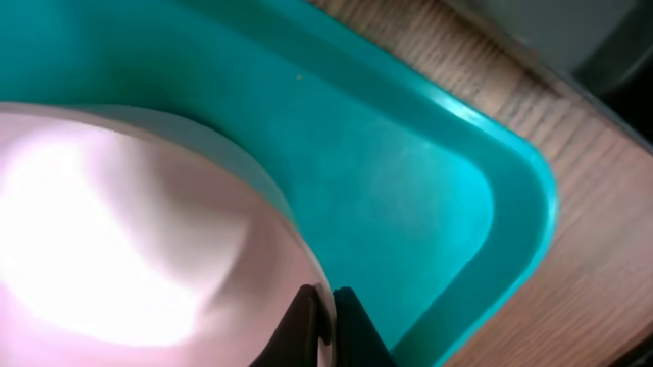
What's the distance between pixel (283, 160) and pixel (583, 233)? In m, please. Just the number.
0.138

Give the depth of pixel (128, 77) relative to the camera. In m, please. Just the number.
0.097

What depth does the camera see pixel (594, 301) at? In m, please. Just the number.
0.174

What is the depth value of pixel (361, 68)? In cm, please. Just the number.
9.5

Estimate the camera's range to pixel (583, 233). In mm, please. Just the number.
148

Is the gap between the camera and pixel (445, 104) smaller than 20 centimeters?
Yes

